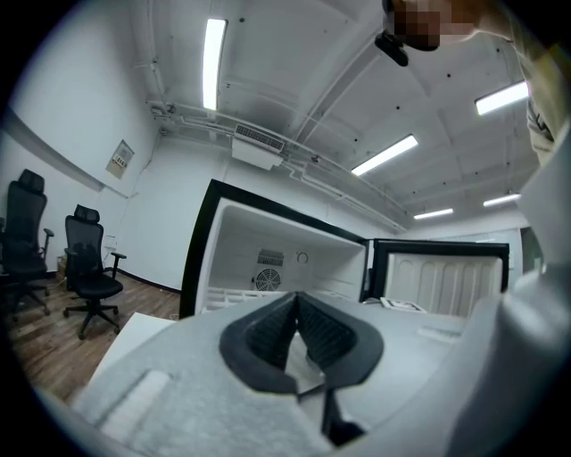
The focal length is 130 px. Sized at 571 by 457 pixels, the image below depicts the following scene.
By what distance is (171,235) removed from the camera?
2115 mm

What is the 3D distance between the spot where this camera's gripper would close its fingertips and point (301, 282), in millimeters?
394

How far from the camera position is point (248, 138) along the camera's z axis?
2.057 metres

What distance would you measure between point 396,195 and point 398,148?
2.875 metres

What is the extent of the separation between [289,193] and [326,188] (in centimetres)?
89.8

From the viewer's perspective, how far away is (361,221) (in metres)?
3.968

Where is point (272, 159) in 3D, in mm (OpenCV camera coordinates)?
(-322, -1335, 2450)

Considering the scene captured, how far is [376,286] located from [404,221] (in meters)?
6.322

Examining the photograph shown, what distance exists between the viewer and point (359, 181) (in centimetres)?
331.9

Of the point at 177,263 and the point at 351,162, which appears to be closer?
the point at 177,263

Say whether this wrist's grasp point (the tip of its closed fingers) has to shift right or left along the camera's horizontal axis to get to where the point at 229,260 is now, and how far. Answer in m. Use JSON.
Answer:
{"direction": "left", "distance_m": 0.176}

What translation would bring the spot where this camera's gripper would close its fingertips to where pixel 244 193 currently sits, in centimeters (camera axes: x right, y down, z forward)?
(-7.6, -10.6, 8.8)

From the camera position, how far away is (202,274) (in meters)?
0.151

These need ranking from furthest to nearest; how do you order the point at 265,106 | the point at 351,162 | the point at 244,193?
the point at 351,162 → the point at 265,106 → the point at 244,193

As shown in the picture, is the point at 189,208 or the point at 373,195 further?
the point at 373,195

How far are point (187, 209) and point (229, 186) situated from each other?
2.829 meters

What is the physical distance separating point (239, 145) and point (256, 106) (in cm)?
77.7

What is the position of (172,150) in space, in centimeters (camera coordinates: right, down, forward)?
(-253.4, -168.7, 214.8)

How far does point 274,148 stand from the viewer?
7.313 ft

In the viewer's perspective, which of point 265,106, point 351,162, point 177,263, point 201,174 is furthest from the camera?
point 351,162

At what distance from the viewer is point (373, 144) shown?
89.88 inches

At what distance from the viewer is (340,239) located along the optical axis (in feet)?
0.996

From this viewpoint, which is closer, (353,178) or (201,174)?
(201,174)

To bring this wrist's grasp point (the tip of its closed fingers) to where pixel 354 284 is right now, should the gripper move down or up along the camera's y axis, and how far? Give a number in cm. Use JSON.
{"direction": "down", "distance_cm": 10.8}

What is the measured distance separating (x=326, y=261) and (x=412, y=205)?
18.522 feet

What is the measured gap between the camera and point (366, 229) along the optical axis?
4.026 metres

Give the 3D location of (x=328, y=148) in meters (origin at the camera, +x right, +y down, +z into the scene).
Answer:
(0.894, -1.788, 2.724)
